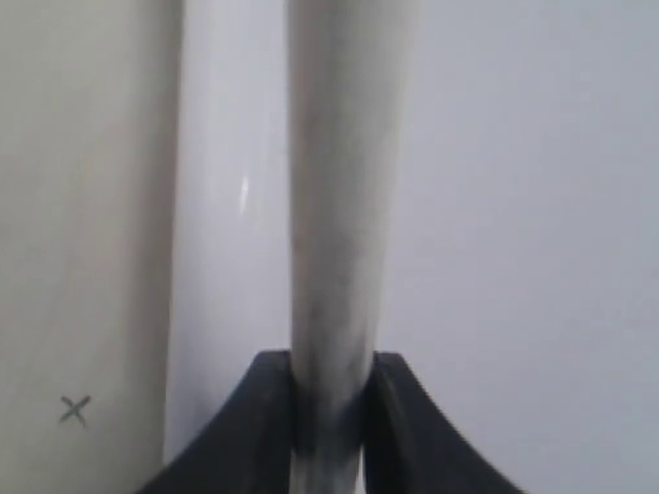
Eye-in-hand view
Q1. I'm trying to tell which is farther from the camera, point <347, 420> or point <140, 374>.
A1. Point <140, 374>, by depth.

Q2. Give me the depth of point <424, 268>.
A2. Roughly 0.147 meters from the viewpoint.

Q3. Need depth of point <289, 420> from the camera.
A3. That's 0.104 meters.

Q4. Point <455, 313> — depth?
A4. That's 0.151 meters.

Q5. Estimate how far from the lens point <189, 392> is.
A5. Estimated at 0.154 meters.

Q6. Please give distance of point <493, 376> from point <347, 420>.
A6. My estimate is 0.061 meters.

